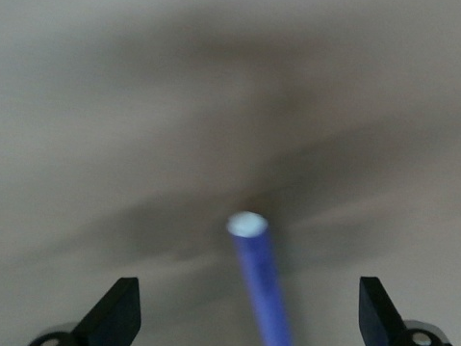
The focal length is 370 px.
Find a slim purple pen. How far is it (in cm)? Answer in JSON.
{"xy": [263, 305], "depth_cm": 18.8}
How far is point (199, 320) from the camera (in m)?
0.203
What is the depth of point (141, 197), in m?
0.171
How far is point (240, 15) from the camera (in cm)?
14.6
